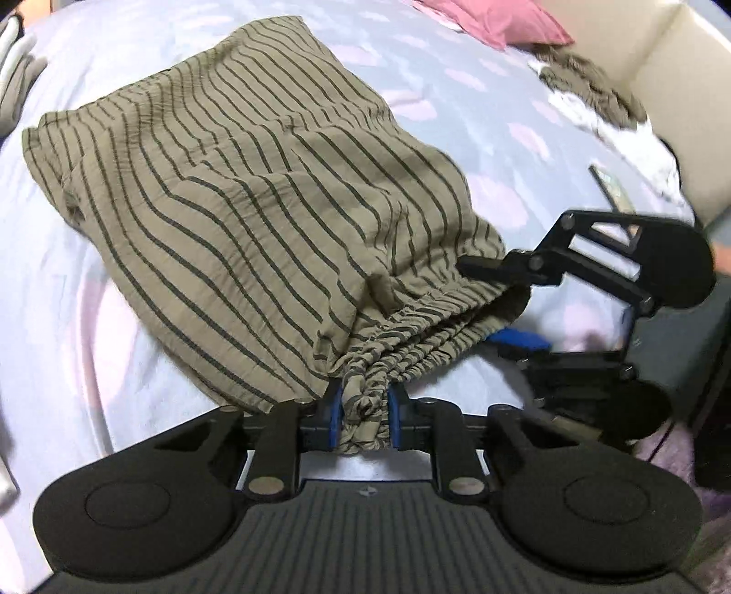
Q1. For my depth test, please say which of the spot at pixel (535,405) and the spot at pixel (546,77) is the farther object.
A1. The spot at pixel (546,77)

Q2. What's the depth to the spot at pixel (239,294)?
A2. 0.149 metres

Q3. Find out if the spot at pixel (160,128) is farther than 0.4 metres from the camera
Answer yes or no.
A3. No

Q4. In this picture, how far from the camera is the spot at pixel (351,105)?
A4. 0.232 metres

